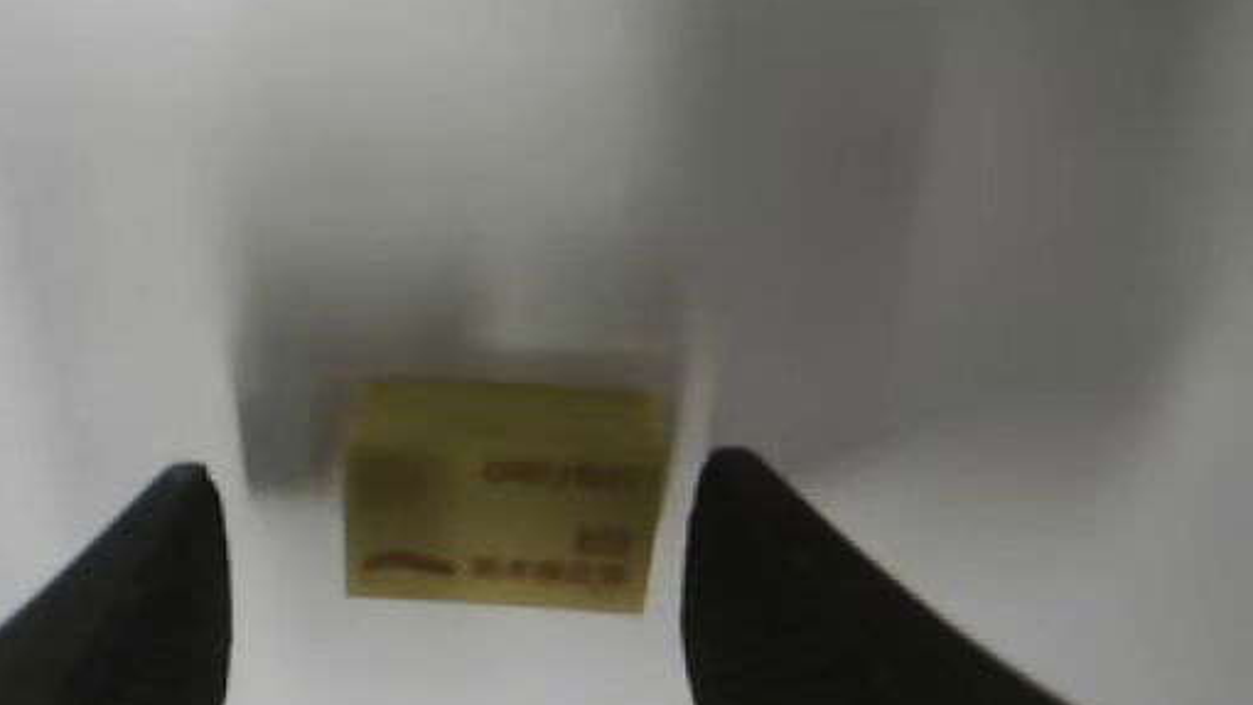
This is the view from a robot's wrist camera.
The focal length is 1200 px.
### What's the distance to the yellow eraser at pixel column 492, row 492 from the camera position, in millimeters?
~117 mm

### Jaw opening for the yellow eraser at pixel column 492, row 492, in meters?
~0.030 m

